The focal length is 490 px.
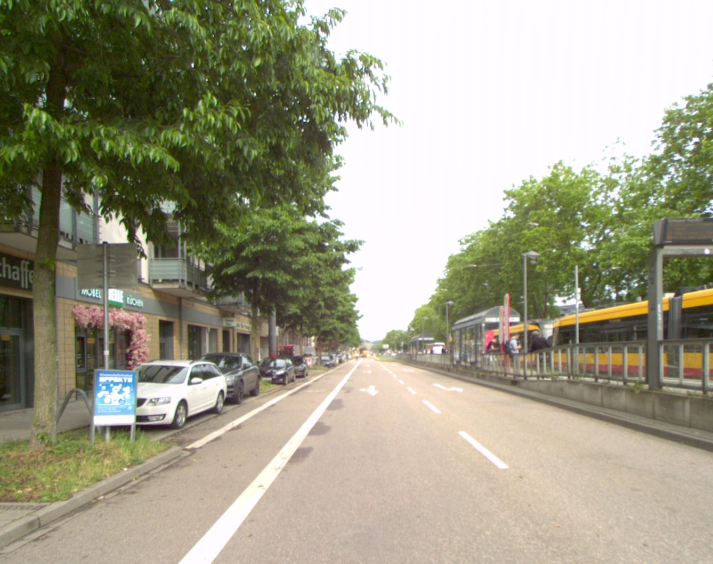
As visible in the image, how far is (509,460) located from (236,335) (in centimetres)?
2756

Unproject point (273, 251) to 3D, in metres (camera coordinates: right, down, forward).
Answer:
(-3.14, -1.08, 18.96)

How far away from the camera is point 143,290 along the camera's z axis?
1972 centimetres

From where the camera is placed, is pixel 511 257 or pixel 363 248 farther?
pixel 511 257

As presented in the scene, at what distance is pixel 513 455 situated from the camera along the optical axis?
24.0 feet

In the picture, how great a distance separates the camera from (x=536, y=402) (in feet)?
43.8

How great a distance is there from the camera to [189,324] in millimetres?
24569

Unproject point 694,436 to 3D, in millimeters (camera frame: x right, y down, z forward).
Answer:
(5453, 2475, 7412)

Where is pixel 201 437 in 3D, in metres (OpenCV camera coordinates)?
(-3.30, 3.33, 10.04)

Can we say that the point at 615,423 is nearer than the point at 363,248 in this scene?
Yes

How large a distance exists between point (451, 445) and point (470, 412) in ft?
14.1

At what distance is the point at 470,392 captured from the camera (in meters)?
17.9

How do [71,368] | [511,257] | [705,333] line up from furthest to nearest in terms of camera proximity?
[511,257], [705,333], [71,368]

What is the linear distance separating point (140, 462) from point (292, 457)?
233 cm

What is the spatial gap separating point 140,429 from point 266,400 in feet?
27.6

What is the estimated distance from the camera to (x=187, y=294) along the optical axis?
21.9 metres

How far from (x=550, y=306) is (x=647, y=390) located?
200ft

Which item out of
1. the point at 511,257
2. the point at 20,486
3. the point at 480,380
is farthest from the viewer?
the point at 511,257

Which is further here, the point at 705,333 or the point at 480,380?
the point at 480,380

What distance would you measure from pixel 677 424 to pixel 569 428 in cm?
207

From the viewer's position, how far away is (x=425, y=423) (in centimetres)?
1081

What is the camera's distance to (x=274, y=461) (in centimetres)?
748

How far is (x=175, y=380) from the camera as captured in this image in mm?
12988
